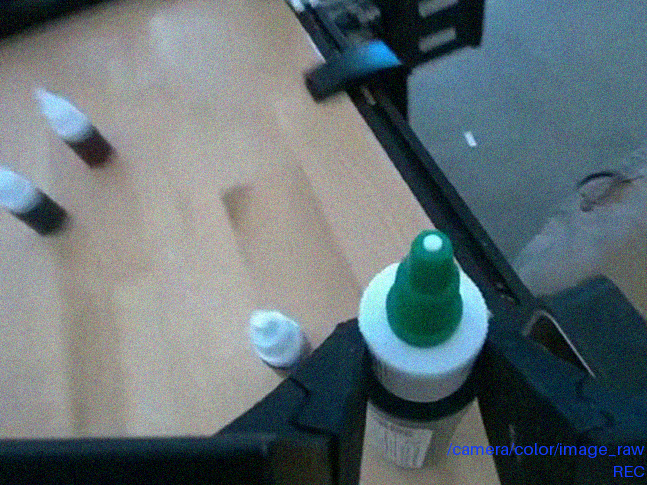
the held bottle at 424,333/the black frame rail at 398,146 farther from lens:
the black frame rail
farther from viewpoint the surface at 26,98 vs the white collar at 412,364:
the surface at 26,98
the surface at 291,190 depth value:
26 cm
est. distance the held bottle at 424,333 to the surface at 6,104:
40 cm
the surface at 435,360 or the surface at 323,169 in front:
the surface at 435,360
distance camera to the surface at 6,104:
37 cm
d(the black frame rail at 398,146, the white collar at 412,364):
19 cm
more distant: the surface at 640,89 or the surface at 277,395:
the surface at 640,89
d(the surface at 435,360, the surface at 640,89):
142 cm
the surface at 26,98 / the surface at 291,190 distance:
24 cm
